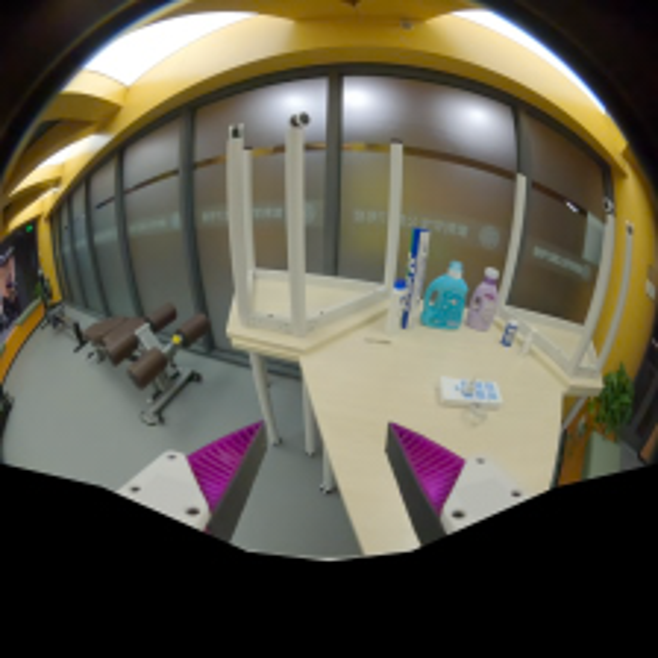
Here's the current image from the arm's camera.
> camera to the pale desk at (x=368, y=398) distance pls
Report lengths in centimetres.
67.6 centimetres.
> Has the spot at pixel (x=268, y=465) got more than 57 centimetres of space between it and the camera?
Yes.
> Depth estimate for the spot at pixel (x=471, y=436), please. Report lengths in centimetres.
54.2 centimetres.
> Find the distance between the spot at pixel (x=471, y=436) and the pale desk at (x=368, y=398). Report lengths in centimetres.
30.3 centimetres.
